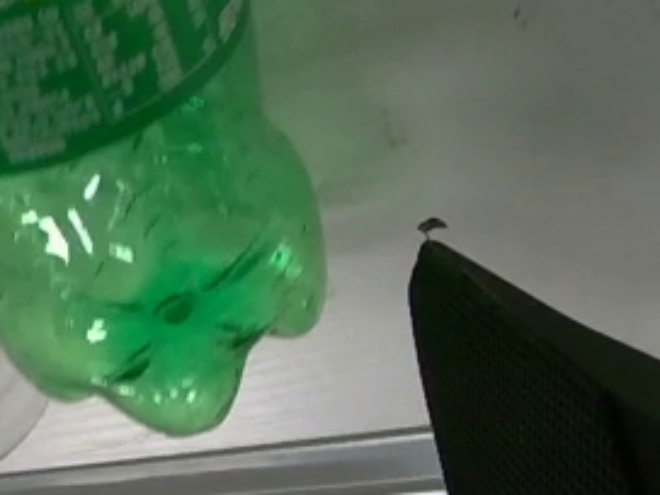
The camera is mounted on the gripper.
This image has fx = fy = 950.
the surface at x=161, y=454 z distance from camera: 11.1 inches
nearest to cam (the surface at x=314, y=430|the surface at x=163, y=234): the surface at x=163, y=234
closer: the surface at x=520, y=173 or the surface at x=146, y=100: the surface at x=146, y=100
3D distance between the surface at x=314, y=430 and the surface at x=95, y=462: 3.0 inches
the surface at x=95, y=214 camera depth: 5.5 inches
